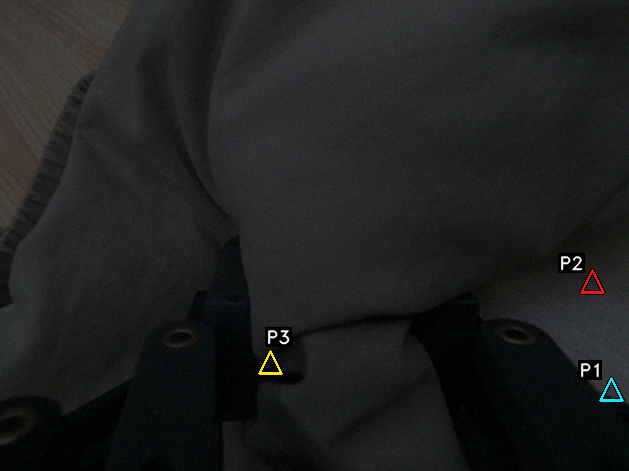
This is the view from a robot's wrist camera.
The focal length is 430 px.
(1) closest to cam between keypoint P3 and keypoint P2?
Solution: Keypoint P3
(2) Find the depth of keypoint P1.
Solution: 11.6 cm
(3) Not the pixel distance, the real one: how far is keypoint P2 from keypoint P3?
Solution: 10.2 cm
